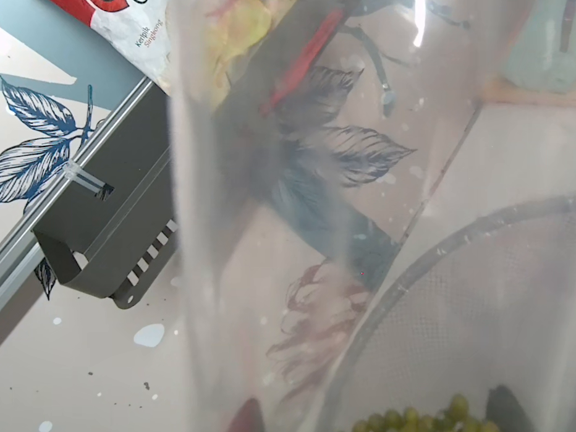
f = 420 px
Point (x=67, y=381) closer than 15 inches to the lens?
No.

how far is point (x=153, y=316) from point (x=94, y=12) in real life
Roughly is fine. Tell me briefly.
The distance separating point (x=94, y=12) and point (x=153, y=316) is roughly 13 inches.

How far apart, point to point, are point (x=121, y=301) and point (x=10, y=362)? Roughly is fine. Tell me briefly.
The Euclidean distance from point (x=121, y=301) to point (x=10, y=362) measures 8 inches.

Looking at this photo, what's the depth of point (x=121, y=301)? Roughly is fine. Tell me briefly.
The camera is separated from point (x=121, y=301) by 17 inches.

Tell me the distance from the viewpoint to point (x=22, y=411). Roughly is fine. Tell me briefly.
The scene depth at point (x=22, y=411) is 22 inches.

